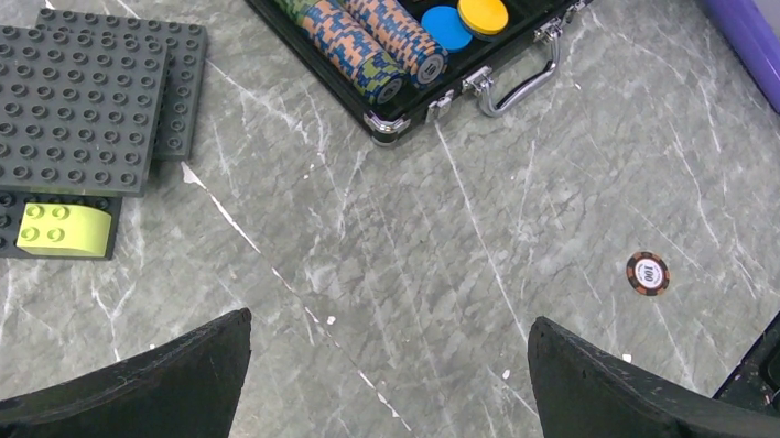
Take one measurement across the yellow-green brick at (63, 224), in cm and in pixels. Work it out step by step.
Real size: about 3.7 cm
Edge pixels: (62, 257), (65, 204)
Apparent size = sqrt((65 - 62)^2 + (257 - 204)^2) = 53 px
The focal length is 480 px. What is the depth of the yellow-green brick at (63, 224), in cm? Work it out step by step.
Depth = focal length * real size / apparent size = 480 * 3.7 / 53 = 33.5 cm
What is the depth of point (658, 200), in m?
0.442
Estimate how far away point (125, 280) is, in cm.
34.8
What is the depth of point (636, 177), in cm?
44.6
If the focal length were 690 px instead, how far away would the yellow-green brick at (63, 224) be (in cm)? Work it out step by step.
Depth = focal length * real size / apparent size = 690 * 3.7 / 53 = 48.2 cm
